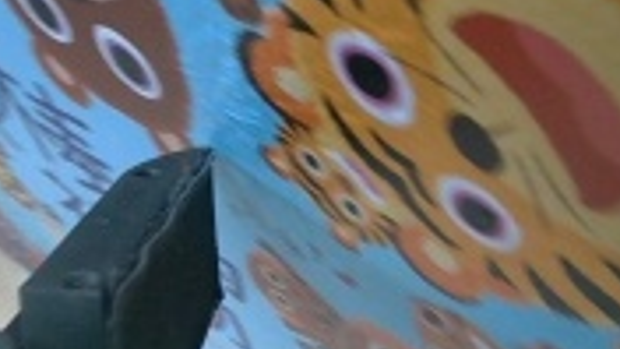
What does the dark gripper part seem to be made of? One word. Plastic
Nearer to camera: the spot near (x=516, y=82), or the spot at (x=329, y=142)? spot near (x=516, y=82)
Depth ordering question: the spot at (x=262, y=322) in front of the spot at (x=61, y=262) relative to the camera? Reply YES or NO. NO
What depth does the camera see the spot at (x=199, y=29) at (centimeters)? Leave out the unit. 8.8
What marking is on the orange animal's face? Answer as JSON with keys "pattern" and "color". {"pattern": "stripes", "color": "black"}
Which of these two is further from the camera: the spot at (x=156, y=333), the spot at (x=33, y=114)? spot at (x=33, y=114)
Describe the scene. A blurry, tilted close-up shows a blue surface printed with cartoon animals. A large orange tiger with an open red mouth fills the right side, with a smaller tiger on its face and brown animals nearby. A dark gripper part reaches in from the lower left.
